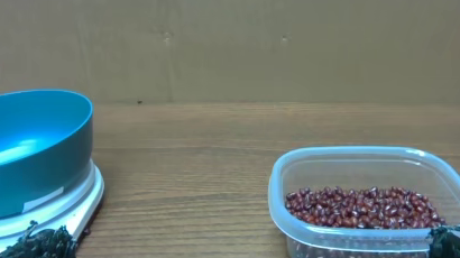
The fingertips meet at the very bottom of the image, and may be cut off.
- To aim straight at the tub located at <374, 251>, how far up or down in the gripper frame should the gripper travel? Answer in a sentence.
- Looking through the wrist camera, the vertical separation between the gripper's forward line and the tub located at <374, 251> is 11.5 centimeters down.
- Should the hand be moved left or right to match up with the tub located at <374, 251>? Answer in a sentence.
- Measured against the claw, the tub located at <374, 251> lies right.
